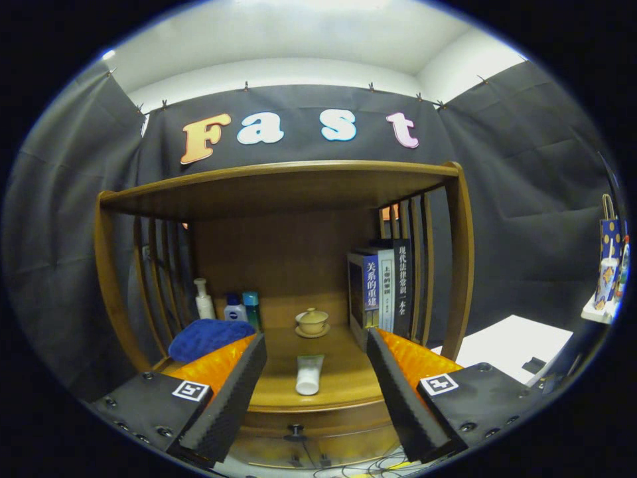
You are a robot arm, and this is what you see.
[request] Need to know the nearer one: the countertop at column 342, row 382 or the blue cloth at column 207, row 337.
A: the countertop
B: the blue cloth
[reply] A: the countertop
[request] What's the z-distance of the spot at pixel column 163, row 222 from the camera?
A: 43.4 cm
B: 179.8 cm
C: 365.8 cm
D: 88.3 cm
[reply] A: 43.4 cm
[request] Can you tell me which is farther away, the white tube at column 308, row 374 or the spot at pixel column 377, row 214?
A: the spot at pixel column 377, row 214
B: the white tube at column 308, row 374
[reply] A: the spot at pixel column 377, row 214
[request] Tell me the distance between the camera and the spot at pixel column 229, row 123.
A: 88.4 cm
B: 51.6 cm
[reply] A: 88.4 cm
